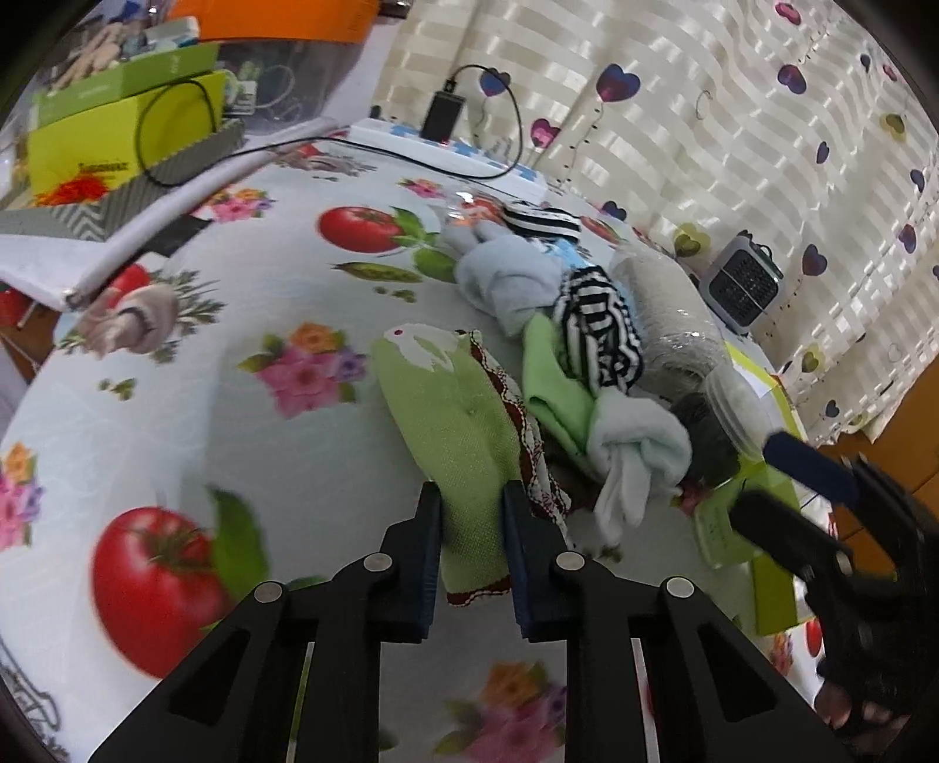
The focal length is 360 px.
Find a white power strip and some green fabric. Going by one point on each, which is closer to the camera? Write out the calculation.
White power strip: at (526, 184), depth ≈ 37.9 cm
Green fabric: at (455, 425), depth ≈ 12.1 cm
Comparison: 12.1 < 37.9
Closer to the camera: green fabric
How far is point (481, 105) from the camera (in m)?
0.390
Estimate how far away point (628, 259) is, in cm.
26.6
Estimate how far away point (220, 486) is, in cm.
11.1
